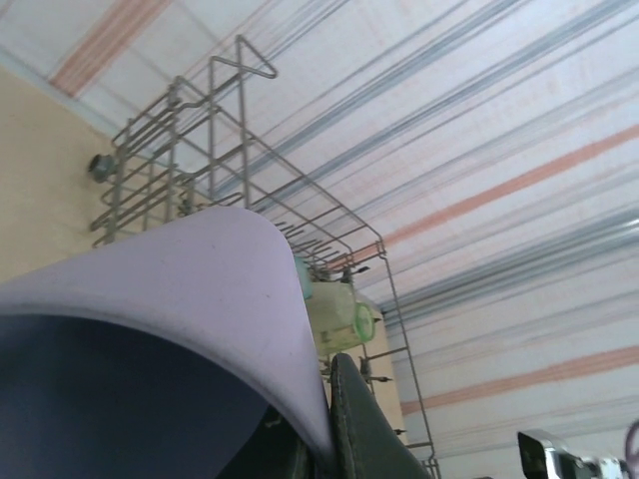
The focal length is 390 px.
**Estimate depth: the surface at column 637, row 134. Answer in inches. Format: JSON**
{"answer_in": 26.3}

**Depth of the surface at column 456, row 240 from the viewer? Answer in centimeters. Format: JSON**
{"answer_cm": 88.1}

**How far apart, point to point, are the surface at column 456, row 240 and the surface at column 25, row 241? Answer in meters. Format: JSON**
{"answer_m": 0.788}

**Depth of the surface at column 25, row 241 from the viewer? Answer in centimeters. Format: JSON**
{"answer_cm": 37.1}

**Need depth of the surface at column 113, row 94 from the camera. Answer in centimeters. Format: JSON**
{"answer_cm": 51.2}

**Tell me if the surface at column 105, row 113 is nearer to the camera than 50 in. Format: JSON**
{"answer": true}

